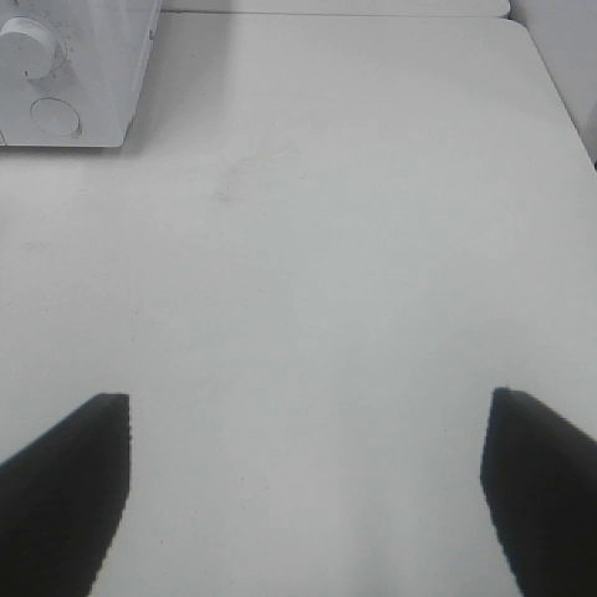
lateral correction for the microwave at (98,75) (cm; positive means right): -14
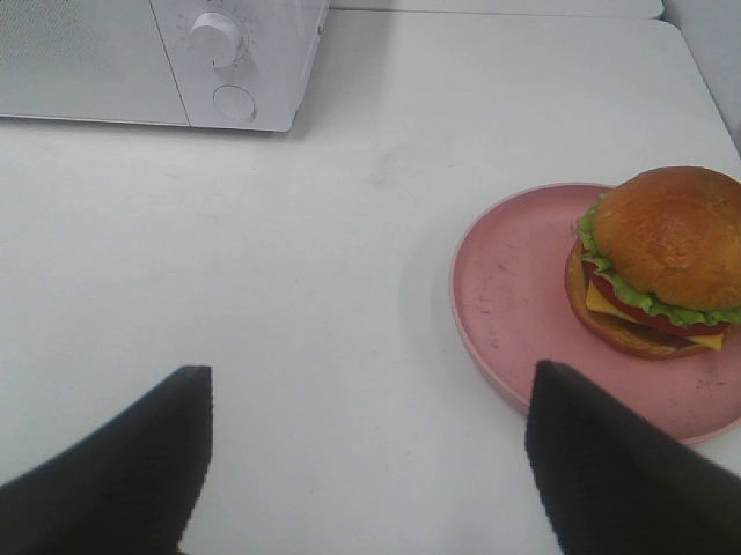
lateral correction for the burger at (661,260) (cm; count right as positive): +17
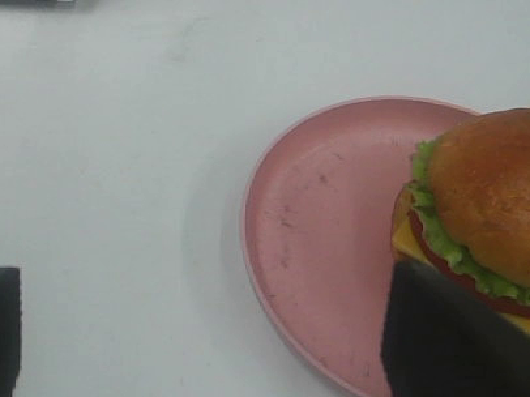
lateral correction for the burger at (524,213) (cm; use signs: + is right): +15
